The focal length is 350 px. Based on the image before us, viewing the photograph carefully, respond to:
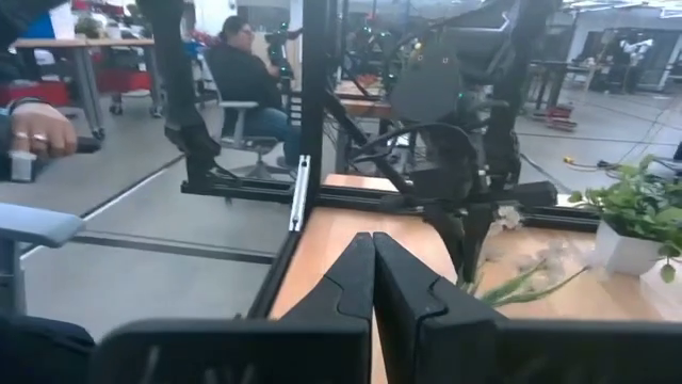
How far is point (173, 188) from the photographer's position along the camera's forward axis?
2688 millimetres

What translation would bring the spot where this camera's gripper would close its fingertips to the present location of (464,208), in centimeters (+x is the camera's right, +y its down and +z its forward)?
(11.7, 0.1, 24.4)

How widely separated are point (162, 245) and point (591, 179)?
3668 mm

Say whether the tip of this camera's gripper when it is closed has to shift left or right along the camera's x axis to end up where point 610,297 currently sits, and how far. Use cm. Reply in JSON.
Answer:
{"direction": "right", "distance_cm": 38.2}

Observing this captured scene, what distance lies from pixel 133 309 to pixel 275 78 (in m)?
1.66

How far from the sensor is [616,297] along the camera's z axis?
497 mm

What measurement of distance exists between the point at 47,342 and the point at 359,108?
156.9 centimetres

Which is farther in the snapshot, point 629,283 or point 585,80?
point 585,80

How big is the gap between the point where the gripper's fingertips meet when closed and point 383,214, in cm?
59.4

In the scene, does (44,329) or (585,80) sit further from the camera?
(585,80)

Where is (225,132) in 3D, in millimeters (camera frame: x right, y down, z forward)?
(-831, -415, 2512)

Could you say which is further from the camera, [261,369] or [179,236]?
[179,236]

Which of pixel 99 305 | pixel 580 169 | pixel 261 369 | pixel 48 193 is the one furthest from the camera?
pixel 580 169

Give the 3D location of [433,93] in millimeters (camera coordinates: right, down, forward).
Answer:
(83, -86, 307)

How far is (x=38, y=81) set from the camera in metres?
3.32

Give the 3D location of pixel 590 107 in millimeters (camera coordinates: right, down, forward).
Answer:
(3686, -1210, 5017)

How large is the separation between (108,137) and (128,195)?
166.0 centimetres

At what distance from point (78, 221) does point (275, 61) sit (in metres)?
1.93

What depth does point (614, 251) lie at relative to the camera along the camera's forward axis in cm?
53.9

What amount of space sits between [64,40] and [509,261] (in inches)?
155.29

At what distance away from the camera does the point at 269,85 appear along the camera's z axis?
7.892 feet

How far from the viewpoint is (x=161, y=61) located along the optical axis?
2.140 ft

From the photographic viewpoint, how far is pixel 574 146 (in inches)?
162.39

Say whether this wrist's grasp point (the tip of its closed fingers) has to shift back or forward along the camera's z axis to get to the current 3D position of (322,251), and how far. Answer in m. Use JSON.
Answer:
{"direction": "forward", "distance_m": 0.464}

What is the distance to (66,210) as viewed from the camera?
2270 millimetres

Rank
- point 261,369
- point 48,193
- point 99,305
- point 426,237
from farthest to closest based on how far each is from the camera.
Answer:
1. point 48,193
2. point 99,305
3. point 426,237
4. point 261,369

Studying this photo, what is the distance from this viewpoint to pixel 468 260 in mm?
364
